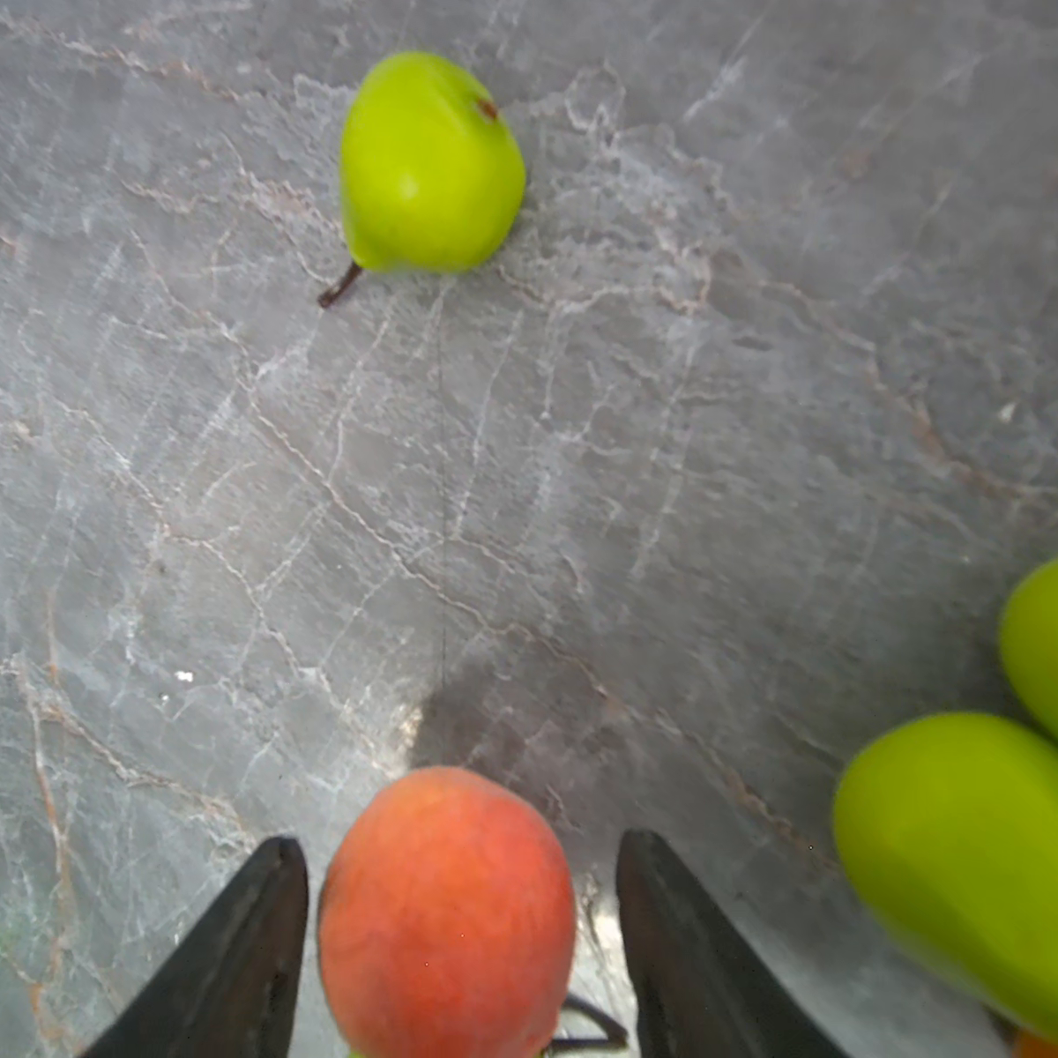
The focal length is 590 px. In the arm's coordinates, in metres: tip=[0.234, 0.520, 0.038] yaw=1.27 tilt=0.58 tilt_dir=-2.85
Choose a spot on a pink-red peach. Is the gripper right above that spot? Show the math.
Pink-red peach: at (447, 916)
Where the gripper would land: (452, 865)
Offset right in the image ≈ 0.005 m
Offset up in the image ≈ 0.001 m
Image right, in the arm's axes = (cos(yaw), sin(yaw)) = (cos(1.27), sin(1.27)) = (0.296, 0.955)
Image up, in the arm's axes = (-sin(yaw), cos(yaw)) = (-0.955, 0.296)
Move = offset right × image right + offset up × image up = 0.005 × (0.296, 0.955) + 0.001 × (-0.955, 0.296) = (0.001, 0.005) m
Target = tip + move = (0.234, 0.520) + (0.001, 0.005) = (0.235, 0.525) m
Distance to move = √(0.001² + 0.005²) = 0.005 m
Lined up (within 0.02 m)? 0.005 < 0.02, so yes
